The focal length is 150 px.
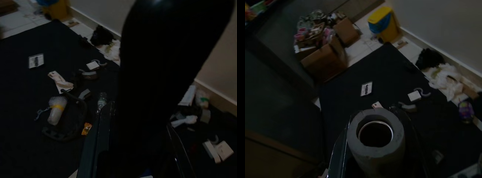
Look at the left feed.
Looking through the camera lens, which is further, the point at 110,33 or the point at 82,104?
the point at 110,33

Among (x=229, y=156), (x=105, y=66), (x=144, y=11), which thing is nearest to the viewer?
(x=144, y=11)

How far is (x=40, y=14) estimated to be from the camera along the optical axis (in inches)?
62.31

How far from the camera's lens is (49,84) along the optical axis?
99.6cm

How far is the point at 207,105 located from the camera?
2.816 ft

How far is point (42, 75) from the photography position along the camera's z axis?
3.417ft

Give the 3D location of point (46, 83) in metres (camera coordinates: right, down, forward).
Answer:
(-0.484, -0.035, 0.997)

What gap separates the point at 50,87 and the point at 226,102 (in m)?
1.084

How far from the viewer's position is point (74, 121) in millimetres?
825

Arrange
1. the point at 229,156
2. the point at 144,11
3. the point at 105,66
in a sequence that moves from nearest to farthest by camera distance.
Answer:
the point at 144,11 → the point at 229,156 → the point at 105,66

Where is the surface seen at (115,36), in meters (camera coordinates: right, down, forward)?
(-0.030, -0.438, 1.241)

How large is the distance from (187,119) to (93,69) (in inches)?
27.13

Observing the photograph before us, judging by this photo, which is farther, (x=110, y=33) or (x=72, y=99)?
(x=110, y=33)

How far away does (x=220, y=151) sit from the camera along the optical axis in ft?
2.422

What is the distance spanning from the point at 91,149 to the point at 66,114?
0.841 meters

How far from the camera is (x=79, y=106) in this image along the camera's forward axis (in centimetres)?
87.2

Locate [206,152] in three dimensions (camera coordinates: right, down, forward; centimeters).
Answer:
(45.0, 32.4, 75.5)

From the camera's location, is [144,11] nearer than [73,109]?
Yes

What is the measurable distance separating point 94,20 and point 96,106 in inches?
33.84

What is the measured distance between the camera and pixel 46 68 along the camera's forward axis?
1087 mm

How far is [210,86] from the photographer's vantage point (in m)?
0.891

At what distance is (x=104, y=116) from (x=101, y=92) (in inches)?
35.00

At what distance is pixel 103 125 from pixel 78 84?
951 mm
